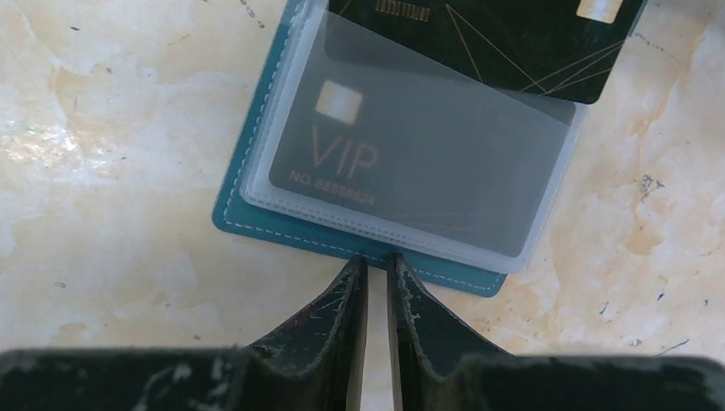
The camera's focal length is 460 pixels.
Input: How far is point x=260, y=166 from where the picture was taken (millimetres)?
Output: 121
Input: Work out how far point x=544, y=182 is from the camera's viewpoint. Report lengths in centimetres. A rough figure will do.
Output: 15
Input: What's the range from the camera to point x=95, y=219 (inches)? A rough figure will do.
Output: 5
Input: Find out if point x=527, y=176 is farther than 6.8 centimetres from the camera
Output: Yes.
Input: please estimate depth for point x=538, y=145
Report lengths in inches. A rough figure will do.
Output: 6
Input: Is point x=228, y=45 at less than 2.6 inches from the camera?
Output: No.
